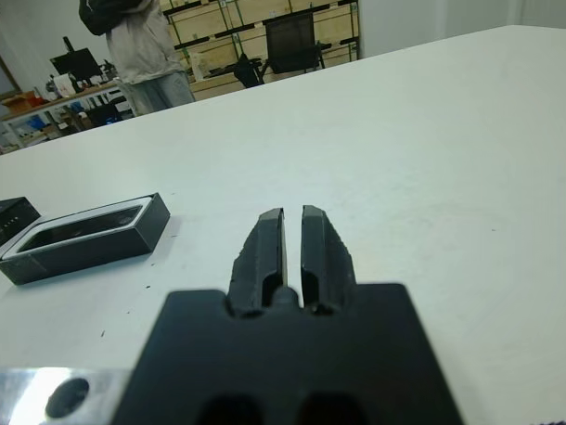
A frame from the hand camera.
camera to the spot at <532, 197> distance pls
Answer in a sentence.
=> It's roughly 15.7 centimeters from the lens.
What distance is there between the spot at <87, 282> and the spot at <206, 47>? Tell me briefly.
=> 294.1 centimeters
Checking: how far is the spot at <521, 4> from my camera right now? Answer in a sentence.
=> Its depth is about 199.4 centimeters.
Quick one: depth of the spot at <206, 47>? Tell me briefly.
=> Depth: 261.4 centimeters.
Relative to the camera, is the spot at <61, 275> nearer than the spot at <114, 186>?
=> Yep.
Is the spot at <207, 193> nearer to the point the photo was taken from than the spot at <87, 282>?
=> Nope.
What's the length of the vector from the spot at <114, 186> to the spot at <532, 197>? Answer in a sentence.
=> I get 38.1 centimeters.
